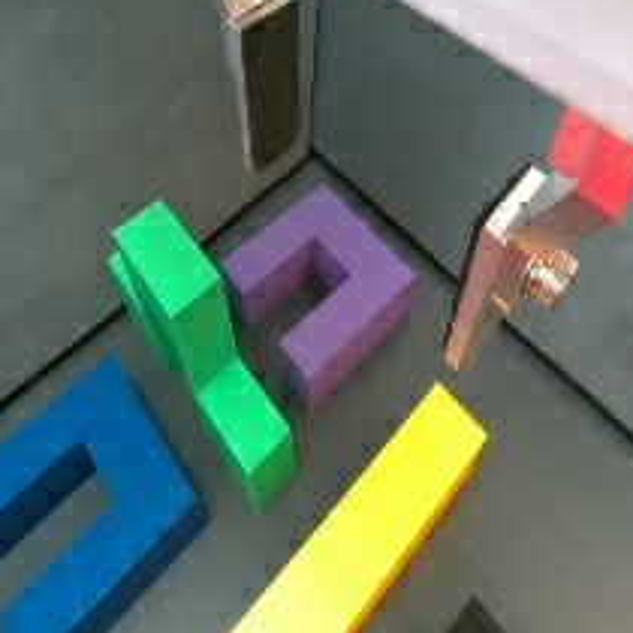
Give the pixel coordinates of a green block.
<206, 336>
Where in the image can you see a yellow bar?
<348, 565>
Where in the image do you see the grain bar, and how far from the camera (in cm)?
can't see any grain bar
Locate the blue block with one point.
<143, 483>
